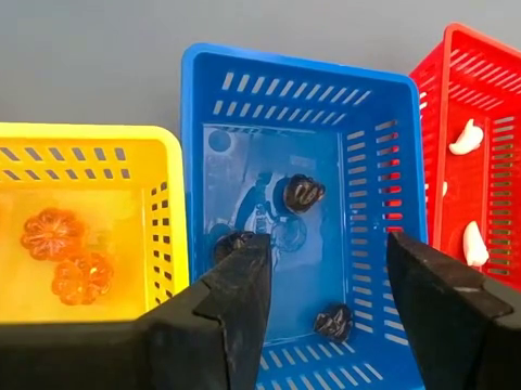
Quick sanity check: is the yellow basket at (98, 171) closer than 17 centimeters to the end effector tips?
Yes.
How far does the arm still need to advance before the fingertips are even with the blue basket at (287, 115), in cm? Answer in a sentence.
In the gripper's forward direction, the gap from the tips to the blue basket at (287, 115) measures 9.9 centimeters.
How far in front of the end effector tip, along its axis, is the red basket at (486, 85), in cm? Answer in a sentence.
Projected onto the approach axis, the distance from the fingertips to the red basket at (486, 85) comes to 14.8 centimeters.
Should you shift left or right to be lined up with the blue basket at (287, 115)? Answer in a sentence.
In this image, the blue basket at (287, 115) sits on the gripper's left.
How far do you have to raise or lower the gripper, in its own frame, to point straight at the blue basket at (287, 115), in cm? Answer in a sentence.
The up/down offset of the blue basket at (287, 115) from the tool axis, in the tool frame, is 2.9 centimeters up.
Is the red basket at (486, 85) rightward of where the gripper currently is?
Yes.
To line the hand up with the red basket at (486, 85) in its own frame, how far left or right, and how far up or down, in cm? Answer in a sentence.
In gripper coordinates, pointing the fingers straight at the red basket at (486, 85) calls for a shift of 11.8 centimeters right and 4.3 centimeters up.
